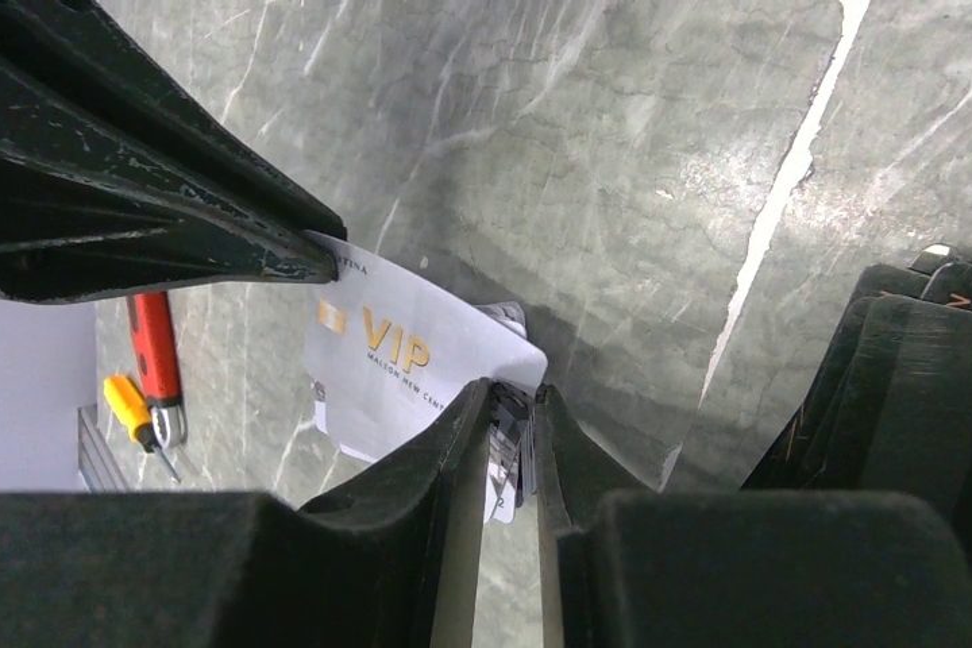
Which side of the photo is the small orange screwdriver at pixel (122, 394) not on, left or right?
Right
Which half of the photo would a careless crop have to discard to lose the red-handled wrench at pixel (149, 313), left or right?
Left
